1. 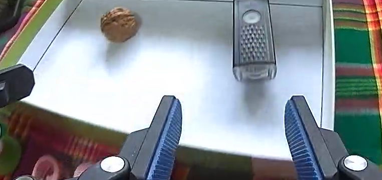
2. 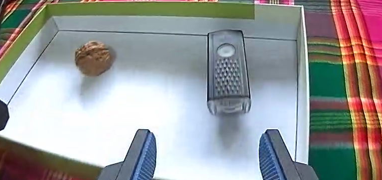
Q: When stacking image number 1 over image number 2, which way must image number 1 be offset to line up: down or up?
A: down
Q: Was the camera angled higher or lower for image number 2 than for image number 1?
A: higher
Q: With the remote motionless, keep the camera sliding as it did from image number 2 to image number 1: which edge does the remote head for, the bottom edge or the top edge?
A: the top edge
